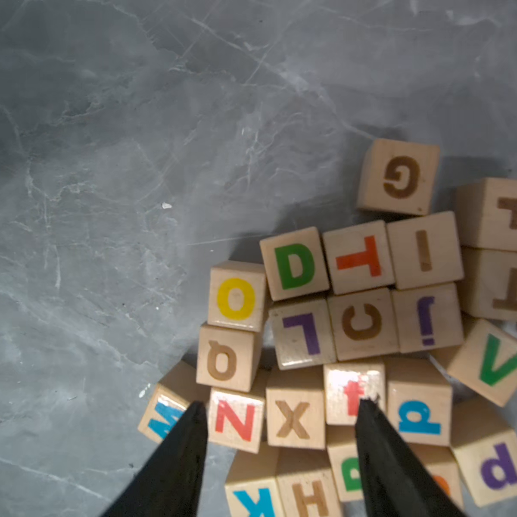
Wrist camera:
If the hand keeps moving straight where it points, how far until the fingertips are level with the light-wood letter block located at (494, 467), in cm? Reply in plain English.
The light-wood letter block located at (494, 467) lies ahead of the gripper tips, along the gripper axis, by 1.8 centimeters.
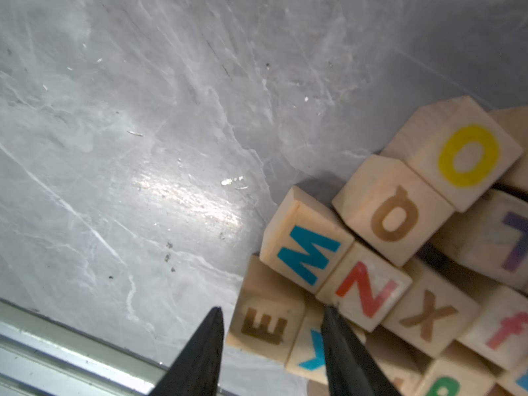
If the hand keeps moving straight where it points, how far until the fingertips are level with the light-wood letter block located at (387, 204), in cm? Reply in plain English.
The light-wood letter block located at (387, 204) lies ahead of the gripper tips, along the gripper axis, by 1.1 centimeters.
